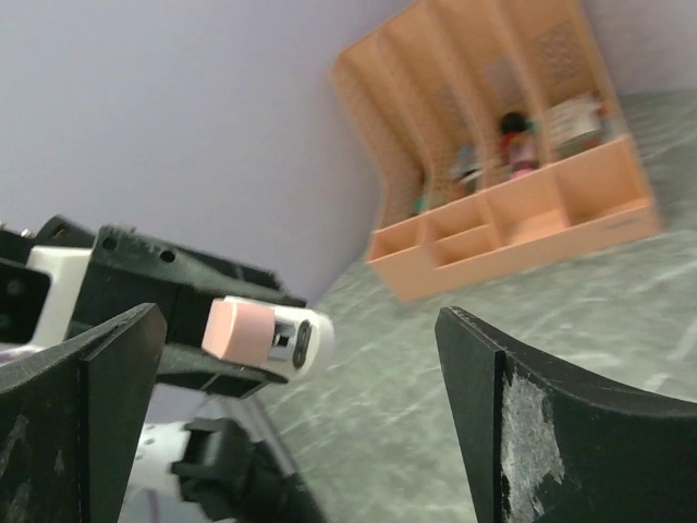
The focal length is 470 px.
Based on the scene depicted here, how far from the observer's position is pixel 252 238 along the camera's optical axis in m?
0.769

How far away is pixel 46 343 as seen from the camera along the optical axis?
0.794 ft

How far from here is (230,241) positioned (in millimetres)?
751

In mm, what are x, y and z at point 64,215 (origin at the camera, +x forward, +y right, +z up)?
(630, -396, 65)

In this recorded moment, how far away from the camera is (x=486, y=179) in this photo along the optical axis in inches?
25.30

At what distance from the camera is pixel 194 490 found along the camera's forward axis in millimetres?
464

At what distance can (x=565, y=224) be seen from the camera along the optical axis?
551 mm

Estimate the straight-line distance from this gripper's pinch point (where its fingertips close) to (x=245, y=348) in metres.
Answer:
0.026

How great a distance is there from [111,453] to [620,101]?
800 millimetres

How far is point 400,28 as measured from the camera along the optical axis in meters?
0.720

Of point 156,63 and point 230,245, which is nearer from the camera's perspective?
point 156,63

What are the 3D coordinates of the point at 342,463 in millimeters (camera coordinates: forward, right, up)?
(555, -8, -237)

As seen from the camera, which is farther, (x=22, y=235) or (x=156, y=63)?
(x=156, y=63)

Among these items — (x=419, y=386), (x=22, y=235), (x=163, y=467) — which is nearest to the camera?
(x=22, y=235)

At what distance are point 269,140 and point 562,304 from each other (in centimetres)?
48.2

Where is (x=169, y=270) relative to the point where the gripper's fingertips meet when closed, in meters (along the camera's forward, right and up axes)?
(0.089, -0.077, 0.013)

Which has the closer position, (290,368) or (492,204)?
(290,368)

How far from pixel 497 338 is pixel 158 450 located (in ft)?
1.519

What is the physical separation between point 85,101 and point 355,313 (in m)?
0.488

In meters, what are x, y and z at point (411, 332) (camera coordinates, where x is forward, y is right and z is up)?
(0.638, 0.082, -0.095)

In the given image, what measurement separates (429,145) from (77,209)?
1.744ft

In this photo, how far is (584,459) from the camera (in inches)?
2.75

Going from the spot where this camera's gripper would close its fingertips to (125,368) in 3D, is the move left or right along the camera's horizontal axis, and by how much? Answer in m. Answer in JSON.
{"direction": "left", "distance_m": 0.041}

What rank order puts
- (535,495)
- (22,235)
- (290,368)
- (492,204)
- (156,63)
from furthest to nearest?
1. (156,63)
2. (492,204)
3. (22,235)
4. (290,368)
5. (535,495)

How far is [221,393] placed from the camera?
0.272 m

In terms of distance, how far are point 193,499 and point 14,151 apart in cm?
49.2

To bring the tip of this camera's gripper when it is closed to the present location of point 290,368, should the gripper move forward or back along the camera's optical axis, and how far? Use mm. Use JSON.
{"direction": "forward", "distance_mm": 31}
